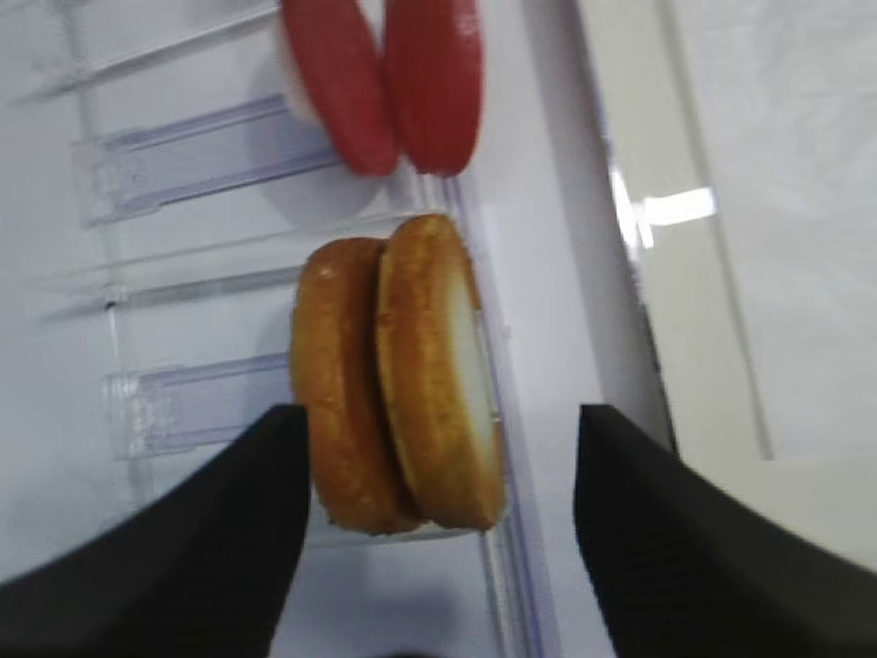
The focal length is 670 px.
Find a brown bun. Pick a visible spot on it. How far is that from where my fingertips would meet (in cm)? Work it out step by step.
Where the fingertips would meet: at (446, 452), depth ≈ 12.1 cm
Brown bun: at (430, 357), depth ≈ 16.7 cm
Forward = object depth - fingertip depth = 16.7 - 12.1 = 4.6 cm
Right of the fingertips ≈ -0.3 cm
Down from the fingertips ≈ -1.3 cm
Total distance = sqrt(forward^2 + right^2 + down^2) = sqrt(4.6^2 + (-0.3)^2 + (-1.3)^2) = 4.8 cm
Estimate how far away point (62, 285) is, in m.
0.318
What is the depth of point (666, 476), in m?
0.090
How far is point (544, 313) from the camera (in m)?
0.260
